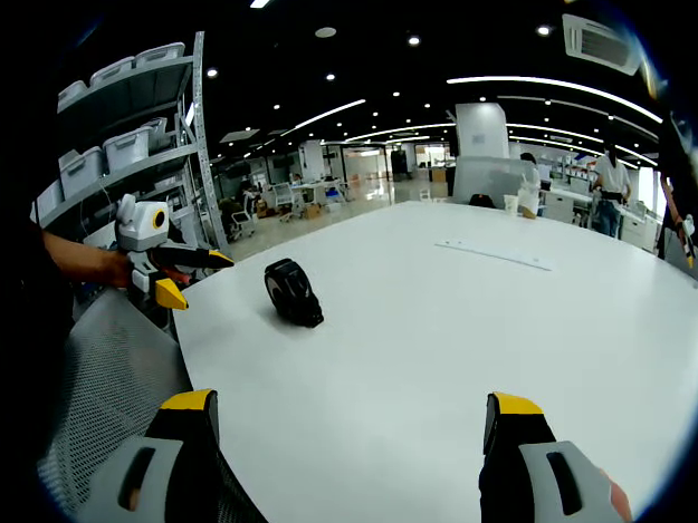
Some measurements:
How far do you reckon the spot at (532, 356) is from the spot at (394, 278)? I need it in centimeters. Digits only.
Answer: 27.2
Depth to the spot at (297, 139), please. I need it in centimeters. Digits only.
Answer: 505.1
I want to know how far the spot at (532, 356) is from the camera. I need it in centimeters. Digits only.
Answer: 19.8
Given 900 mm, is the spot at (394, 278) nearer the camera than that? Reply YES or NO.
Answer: YES.
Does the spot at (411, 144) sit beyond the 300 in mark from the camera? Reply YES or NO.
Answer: NO.
